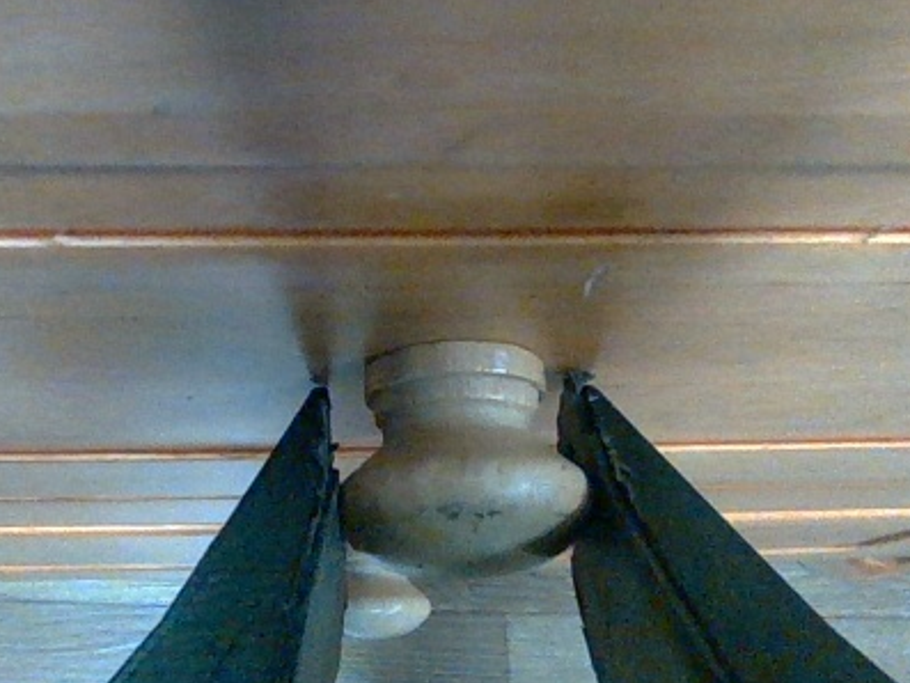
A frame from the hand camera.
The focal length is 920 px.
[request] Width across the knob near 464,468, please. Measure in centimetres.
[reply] Roughly 1.7 cm
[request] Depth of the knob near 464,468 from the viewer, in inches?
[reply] Roughly 3.0 in
